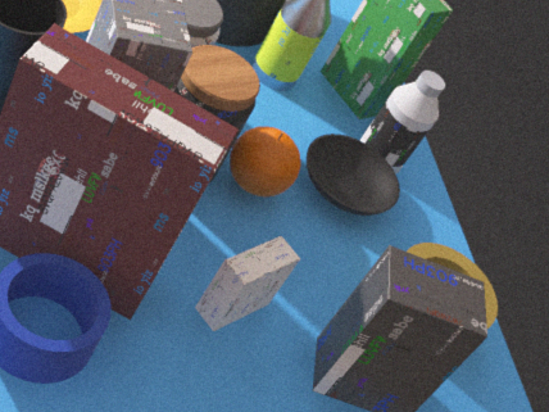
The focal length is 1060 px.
Prompt: For the point at (x=185, y=262) and the box at (x=385, y=39), which is farther from the camera?
Options: the point at (x=185, y=262) | the box at (x=385, y=39)
Response: the box at (x=385, y=39)

Prompt: Which of the mug at (x=0, y=42) and the point at (x=281, y=45) is at the front, depth-wise?
Options: the mug at (x=0, y=42) | the point at (x=281, y=45)
Response: the mug at (x=0, y=42)

Prompt: Given the point at (x=386, y=179) and the point at (x=445, y=131), return the one farther from the camera.
Options: the point at (x=445, y=131) | the point at (x=386, y=179)
Response: the point at (x=445, y=131)

